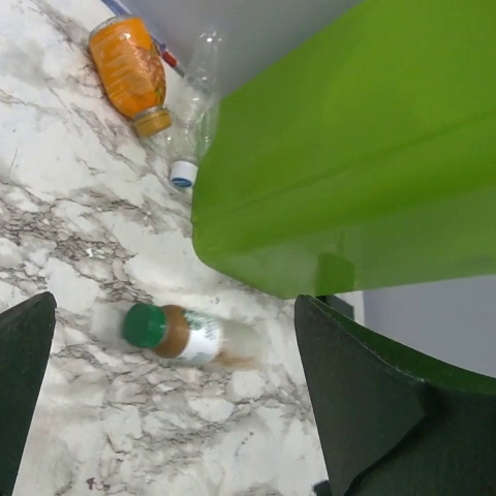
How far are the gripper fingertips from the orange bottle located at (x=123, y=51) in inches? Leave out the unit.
13.5

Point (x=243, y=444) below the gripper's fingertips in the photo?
yes

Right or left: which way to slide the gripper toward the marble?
left

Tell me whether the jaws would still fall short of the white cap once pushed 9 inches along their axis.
yes

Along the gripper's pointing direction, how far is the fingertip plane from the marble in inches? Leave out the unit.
6.9

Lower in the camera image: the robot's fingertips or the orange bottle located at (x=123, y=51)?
the robot's fingertips

